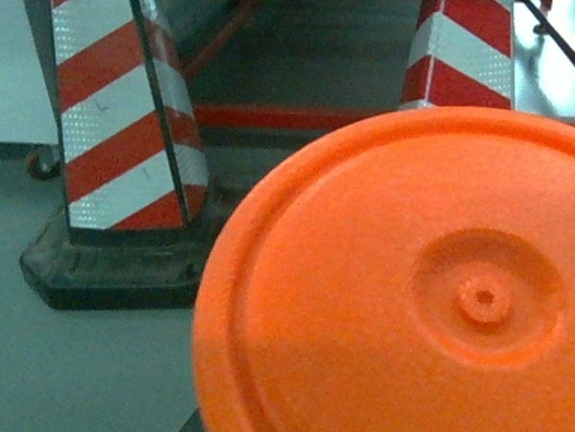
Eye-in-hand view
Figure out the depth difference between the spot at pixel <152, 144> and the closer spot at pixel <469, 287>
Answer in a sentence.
Subtracting the depth of the spot at pixel <469, 287> from that of the spot at pixel <152, 144> gives 35.2 in.

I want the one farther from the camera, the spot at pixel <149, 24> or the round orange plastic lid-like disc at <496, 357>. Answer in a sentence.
Between the round orange plastic lid-like disc at <496, 357> and the spot at pixel <149, 24>, the one that lies farther from the camera is the spot at pixel <149, 24>.

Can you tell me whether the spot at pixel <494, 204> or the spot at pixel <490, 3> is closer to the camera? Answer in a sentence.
The spot at pixel <494, 204> and the spot at pixel <490, 3> differ in depth, and the closer of them is the spot at pixel <494, 204>.

